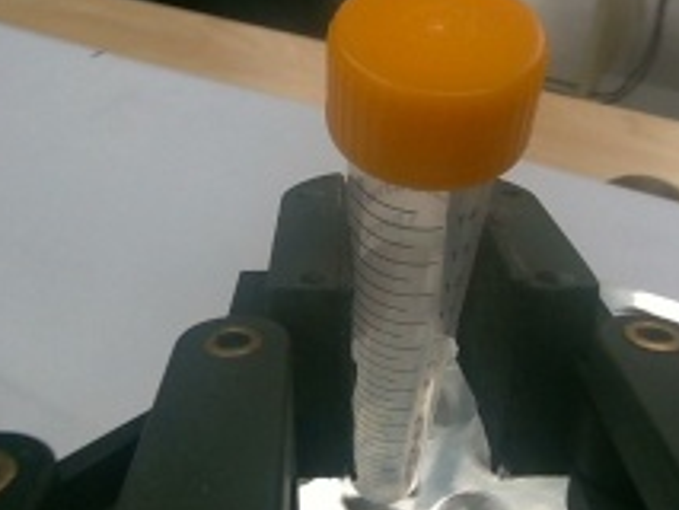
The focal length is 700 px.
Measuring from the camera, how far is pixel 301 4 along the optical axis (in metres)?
1.540

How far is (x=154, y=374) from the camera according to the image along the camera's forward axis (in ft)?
0.907

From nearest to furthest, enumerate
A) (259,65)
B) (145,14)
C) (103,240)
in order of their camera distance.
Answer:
(103,240)
(259,65)
(145,14)

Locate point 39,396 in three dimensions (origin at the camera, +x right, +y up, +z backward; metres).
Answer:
(-0.116, -0.055, -0.271)

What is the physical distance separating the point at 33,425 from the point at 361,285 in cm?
22.0

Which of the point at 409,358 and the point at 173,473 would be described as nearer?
the point at 173,473

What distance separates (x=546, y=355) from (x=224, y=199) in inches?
11.22

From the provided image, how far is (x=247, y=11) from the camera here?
1.567m

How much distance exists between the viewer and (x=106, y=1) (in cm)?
55.5

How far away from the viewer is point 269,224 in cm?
33.4

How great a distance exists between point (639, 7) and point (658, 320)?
1.579 m

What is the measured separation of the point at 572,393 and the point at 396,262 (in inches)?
0.99

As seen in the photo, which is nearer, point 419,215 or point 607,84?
point 419,215

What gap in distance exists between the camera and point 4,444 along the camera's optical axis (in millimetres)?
62

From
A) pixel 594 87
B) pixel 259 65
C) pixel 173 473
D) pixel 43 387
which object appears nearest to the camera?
pixel 173 473

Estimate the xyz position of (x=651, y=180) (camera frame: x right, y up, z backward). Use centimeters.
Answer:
(17.0, 4.1, -37.1)

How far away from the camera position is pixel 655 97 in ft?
5.125

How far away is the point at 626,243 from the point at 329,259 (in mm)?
267

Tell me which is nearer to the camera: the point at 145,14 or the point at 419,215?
the point at 419,215

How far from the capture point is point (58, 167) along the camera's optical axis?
1.223 ft

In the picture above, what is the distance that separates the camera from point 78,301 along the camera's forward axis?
305 millimetres

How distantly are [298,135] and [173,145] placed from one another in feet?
0.224

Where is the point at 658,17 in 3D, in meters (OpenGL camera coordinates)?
(0.646, 0.481, -1.376)
